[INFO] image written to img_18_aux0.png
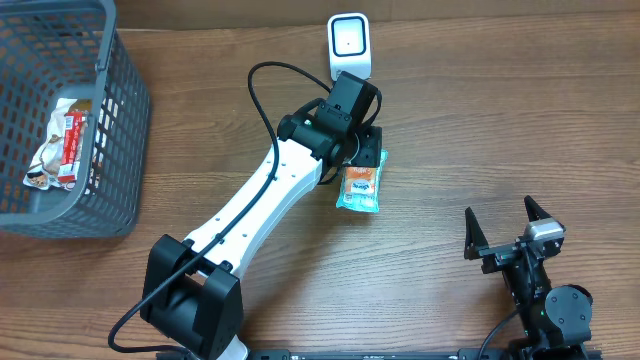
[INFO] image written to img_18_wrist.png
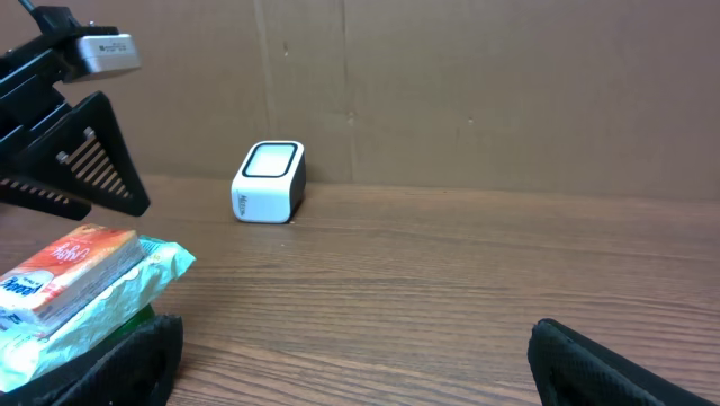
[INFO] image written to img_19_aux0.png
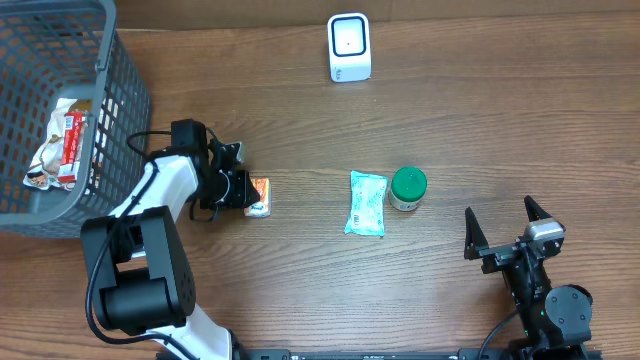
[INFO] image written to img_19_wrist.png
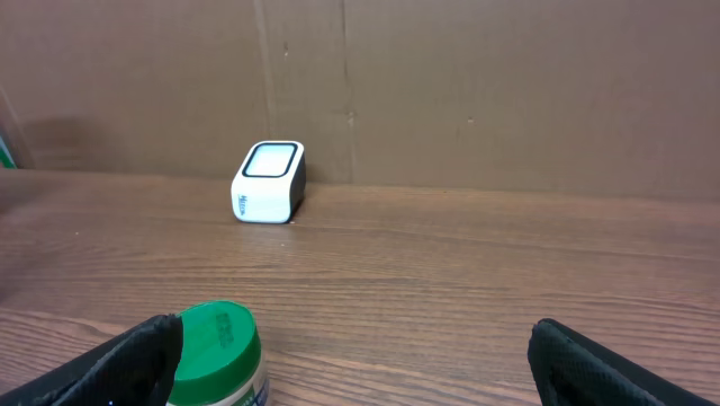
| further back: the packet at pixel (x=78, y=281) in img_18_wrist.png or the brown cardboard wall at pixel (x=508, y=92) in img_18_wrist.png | the brown cardboard wall |
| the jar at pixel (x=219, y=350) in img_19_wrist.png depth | 8.8 inches |
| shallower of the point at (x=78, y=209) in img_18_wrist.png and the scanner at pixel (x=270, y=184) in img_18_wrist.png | the point at (x=78, y=209) in img_18_wrist.png |
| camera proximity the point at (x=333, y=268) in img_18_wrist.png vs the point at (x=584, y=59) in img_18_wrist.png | the point at (x=333, y=268) in img_18_wrist.png |
